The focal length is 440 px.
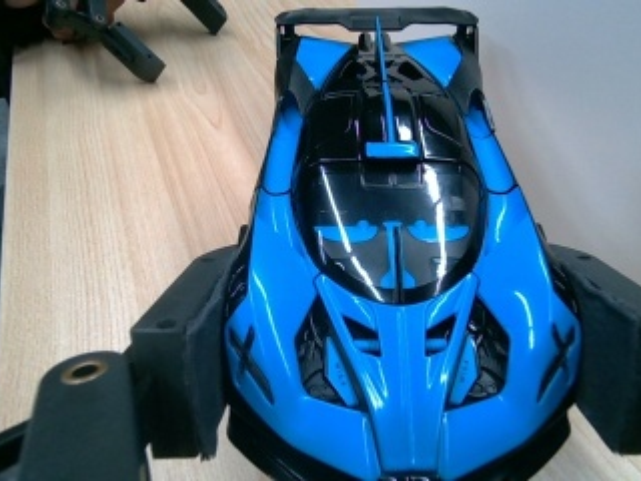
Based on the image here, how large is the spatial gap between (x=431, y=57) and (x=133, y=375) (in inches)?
3.32

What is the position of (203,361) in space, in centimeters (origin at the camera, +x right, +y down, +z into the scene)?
(-1.8, 1.9, 7.1)

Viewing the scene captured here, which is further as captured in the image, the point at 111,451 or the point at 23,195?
the point at 23,195

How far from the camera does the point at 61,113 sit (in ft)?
1.013

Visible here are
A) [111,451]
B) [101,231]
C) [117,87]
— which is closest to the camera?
[111,451]

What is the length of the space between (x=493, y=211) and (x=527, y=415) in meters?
0.036

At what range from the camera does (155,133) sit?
29.3cm

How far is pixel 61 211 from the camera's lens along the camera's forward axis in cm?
24.2

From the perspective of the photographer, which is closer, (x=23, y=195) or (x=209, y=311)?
(x=209, y=311)

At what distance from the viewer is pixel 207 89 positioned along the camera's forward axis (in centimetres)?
33.2

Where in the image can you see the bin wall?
(629, 131)

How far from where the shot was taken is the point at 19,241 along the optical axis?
228 millimetres

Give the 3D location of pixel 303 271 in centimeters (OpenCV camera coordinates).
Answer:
(-0.3, 0.5, 7.6)

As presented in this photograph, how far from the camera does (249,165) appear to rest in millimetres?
267

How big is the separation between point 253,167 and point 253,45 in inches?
6.83

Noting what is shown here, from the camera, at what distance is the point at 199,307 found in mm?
72

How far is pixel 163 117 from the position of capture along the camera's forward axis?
306mm

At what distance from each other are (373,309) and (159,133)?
10.33 inches
